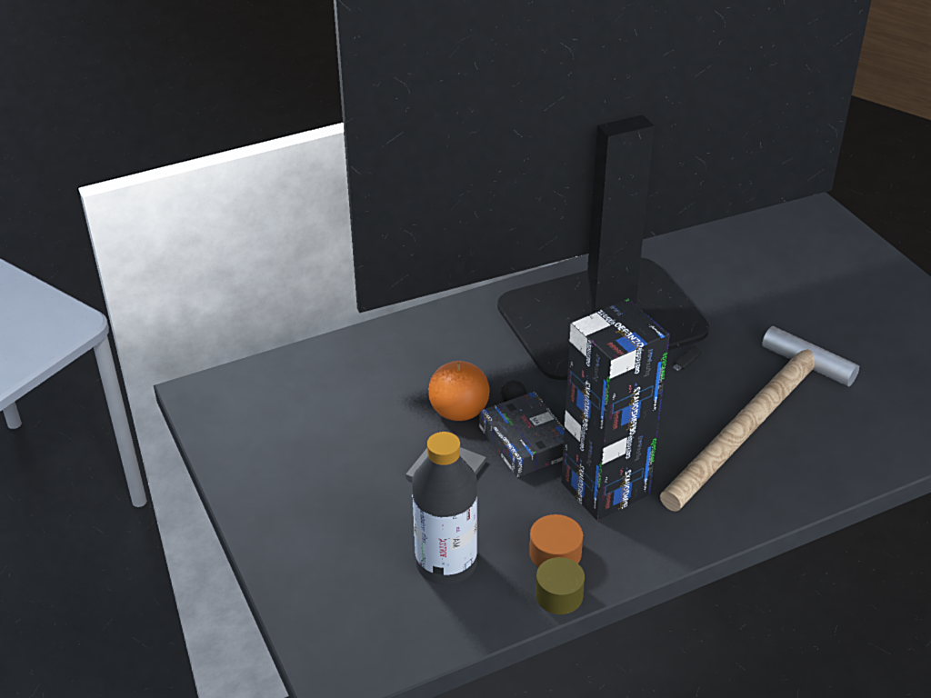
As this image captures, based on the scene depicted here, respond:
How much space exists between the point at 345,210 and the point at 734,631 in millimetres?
1150

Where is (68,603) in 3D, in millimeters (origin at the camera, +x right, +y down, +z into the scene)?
(-731, 468, 2420)

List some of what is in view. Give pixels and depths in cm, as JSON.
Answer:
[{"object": "hammer", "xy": [758, 409], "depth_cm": 143.6}, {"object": "box", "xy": [613, 407], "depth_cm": 124.7}]

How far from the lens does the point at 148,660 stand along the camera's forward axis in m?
2.32

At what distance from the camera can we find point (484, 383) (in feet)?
4.71

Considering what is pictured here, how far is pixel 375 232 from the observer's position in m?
1.37

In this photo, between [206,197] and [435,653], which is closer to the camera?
[435,653]

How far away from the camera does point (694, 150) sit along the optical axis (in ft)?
4.85

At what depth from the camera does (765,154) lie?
1528 millimetres

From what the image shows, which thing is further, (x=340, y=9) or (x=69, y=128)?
(x=69, y=128)

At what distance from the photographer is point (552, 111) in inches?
53.84

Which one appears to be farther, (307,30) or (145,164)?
(307,30)

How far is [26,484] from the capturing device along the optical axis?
8.685 feet

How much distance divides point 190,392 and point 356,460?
22.5 cm

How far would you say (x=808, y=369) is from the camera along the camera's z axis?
4.912 ft

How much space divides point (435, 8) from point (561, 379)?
0.47 m

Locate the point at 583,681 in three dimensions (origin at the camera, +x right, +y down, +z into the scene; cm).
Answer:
(20.5, 57.8, 228.4)

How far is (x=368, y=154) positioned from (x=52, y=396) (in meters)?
1.76
